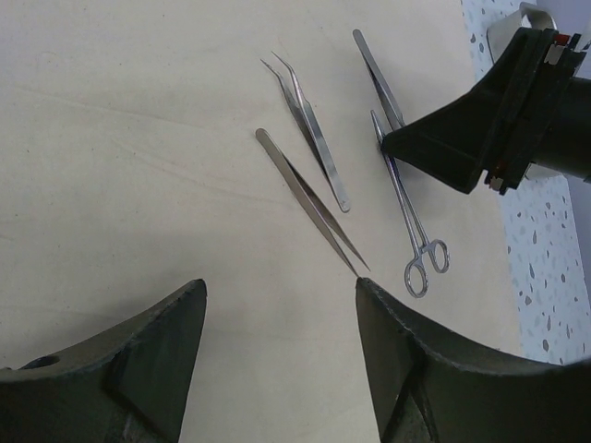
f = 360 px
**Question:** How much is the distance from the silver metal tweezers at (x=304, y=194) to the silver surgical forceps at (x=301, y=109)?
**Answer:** 2.3 in

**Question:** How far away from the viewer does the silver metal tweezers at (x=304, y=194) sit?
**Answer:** 9.2 in

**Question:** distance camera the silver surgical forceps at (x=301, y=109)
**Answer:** 9.5 in

